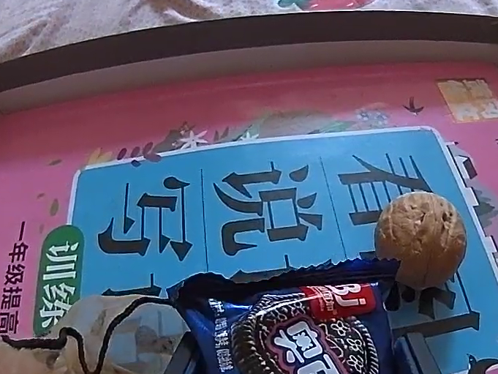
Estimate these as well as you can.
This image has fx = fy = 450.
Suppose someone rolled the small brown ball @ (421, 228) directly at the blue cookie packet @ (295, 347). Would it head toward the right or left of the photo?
Left.
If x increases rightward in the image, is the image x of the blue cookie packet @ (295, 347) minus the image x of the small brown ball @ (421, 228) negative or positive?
Negative.
